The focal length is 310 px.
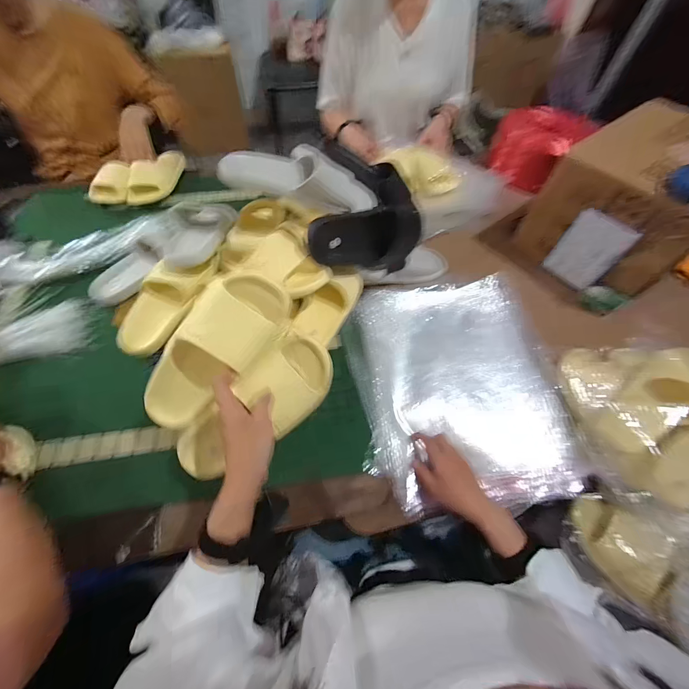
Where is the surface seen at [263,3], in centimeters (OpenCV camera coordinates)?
(-41.6, -175.9, 158.9)

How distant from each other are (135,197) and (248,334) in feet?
2.227

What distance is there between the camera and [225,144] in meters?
1.909

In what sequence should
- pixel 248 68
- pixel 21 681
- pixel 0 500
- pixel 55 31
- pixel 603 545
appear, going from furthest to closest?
pixel 248 68 → pixel 55 31 → pixel 603 545 → pixel 0 500 → pixel 21 681

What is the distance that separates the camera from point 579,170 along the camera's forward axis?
0.583 metres

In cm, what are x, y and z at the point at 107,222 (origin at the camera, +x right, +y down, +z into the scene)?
(-62.5, -32.1, 81.0)

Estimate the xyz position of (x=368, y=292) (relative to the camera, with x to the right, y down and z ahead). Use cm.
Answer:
(5.1, -10.7, 64.0)

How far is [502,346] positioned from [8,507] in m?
0.781

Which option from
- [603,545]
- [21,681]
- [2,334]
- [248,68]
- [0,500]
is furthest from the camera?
[248,68]

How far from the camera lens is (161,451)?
1.663 feet

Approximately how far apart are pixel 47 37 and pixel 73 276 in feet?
1.827

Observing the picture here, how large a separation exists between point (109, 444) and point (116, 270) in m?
0.370

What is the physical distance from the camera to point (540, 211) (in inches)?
26.72

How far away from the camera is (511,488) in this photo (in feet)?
1.631

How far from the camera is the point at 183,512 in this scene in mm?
465

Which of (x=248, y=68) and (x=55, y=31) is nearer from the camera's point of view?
(x=55, y=31)

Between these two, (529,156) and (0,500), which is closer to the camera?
(0,500)

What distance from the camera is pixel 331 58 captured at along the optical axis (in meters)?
0.877

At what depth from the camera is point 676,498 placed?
459mm

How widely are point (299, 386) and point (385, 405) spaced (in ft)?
0.635

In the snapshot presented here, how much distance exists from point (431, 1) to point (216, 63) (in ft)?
4.509

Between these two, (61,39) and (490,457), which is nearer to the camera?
(490,457)

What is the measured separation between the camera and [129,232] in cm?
71.5
